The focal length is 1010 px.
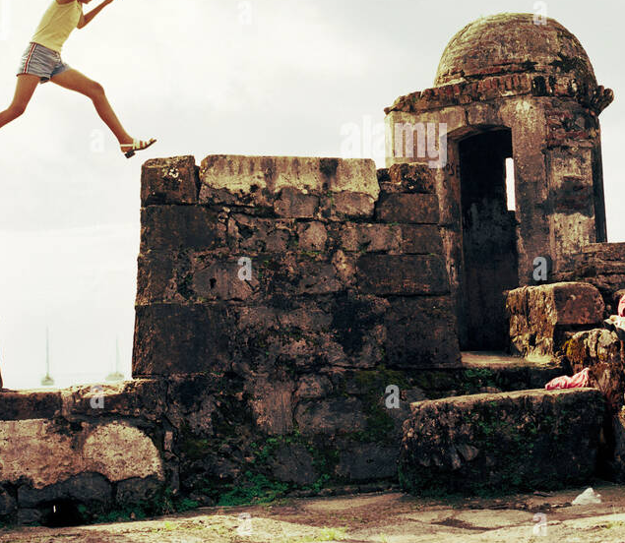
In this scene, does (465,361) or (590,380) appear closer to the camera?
(590,380)

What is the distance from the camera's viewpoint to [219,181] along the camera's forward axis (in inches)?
236

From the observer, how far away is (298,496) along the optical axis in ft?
18.8

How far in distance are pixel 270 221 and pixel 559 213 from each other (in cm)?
487

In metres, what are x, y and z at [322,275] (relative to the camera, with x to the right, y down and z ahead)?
(0.06, 0.02, 6.07)

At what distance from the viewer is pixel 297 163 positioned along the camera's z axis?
6138 millimetres

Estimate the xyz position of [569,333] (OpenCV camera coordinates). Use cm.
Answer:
(190, 46, 743)

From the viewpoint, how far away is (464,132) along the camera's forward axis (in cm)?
1057

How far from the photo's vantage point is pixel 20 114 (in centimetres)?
599

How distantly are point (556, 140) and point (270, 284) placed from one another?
5.11m

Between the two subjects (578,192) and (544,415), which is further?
(578,192)

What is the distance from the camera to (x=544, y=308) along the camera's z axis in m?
7.71

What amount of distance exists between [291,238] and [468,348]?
5936 mm

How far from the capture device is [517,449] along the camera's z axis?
16.7ft

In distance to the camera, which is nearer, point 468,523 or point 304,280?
point 468,523

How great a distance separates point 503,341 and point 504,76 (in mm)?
3167

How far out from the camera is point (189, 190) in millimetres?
5924

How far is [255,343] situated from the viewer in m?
5.92

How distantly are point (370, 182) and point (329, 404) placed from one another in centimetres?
137

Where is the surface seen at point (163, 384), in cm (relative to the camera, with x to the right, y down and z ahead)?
(-81, 61, 574)

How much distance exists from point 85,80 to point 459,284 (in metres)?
5.59

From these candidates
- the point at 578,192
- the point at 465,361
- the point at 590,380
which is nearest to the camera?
the point at 590,380

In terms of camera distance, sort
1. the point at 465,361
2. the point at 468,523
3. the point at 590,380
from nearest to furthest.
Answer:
the point at 468,523, the point at 590,380, the point at 465,361
